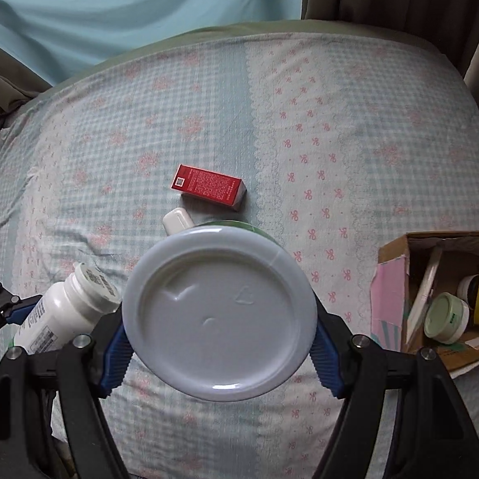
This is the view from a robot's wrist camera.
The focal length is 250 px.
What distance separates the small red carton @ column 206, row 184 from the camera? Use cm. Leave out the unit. 36.7
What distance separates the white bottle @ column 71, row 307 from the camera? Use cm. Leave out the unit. 12.9
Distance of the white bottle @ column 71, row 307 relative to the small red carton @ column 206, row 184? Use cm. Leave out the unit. 27.1
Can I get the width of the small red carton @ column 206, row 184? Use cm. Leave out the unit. 4.3
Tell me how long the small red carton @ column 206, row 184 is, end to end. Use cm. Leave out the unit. 11.0
